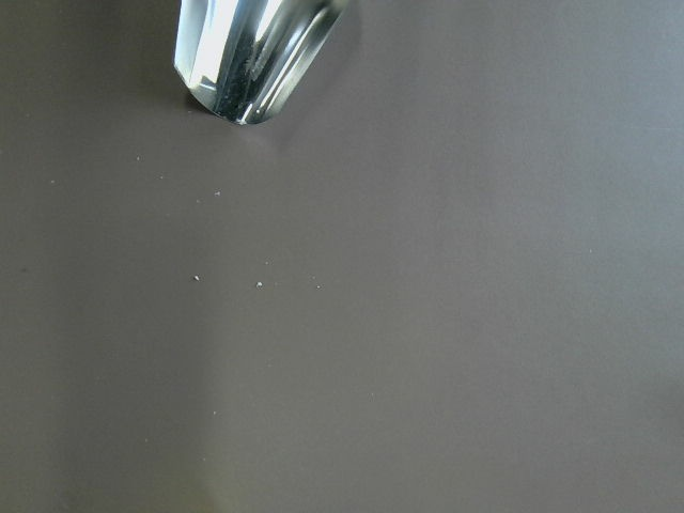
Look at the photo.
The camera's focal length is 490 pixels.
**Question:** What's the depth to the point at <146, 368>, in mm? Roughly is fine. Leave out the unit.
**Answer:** 315

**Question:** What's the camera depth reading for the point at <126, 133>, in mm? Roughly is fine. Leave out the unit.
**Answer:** 311

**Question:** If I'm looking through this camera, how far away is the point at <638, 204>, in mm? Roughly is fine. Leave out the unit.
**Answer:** 331

